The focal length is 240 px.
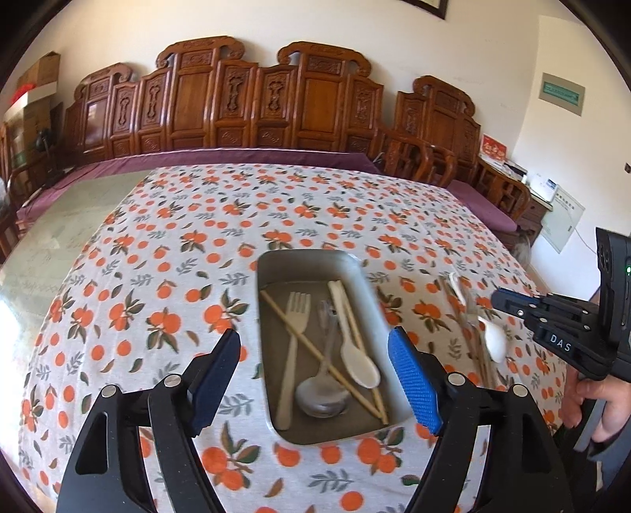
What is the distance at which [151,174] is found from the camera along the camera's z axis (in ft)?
1.76

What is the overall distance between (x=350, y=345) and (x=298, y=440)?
0.384ft

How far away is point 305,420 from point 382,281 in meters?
0.23

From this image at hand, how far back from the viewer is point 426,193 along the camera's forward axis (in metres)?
0.68

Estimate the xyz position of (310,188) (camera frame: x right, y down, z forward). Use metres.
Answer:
(-0.010, -0.188, 0.551)

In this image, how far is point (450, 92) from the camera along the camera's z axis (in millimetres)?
1081

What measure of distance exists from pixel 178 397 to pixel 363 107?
4.780 ft

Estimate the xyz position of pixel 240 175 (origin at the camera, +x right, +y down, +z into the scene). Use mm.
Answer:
(-189, -234, 561)

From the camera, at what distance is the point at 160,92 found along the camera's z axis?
2.854 ft

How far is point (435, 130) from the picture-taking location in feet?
4.02

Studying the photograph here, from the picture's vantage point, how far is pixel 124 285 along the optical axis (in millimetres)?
264

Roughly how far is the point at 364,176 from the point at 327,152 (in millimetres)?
611

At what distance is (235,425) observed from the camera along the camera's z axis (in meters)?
0.18

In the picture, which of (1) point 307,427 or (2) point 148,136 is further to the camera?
(2) point 148,136

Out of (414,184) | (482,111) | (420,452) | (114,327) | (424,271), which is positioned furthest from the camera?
(482,111)

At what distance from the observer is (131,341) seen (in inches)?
8.30

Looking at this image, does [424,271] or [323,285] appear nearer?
[323,285]

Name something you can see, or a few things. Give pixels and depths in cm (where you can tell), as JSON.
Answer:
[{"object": "bare glass strip", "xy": [66, 233]}, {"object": "cream fork", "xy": [299, 315], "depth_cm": 27.0}, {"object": "white spoon", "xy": [494, 339], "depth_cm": 26.7}, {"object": "grey metal tray", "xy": [315, 258], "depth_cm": 30.1}, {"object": "metal spoon", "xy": [323, 390], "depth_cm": 19.9}, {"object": "cream spoon", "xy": [356, 361], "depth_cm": 23.5}]
